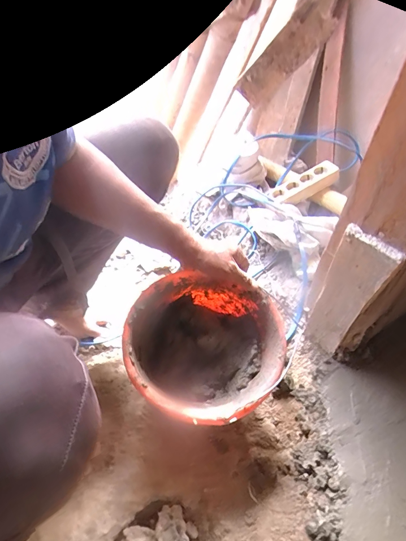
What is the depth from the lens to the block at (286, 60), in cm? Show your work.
Edge pixels: (335, 0), (246, 101)
Actual size across the line of sight ≈ 35.5 cm
Size in pixels = sqrt((335 - 246)^2 + (101 - 0)^2) = 135 px
Focal length ≈ 340 px
Depth = focal length * actual size / size in pixels = 340 * 35.5 / 135 = 89.4 cm
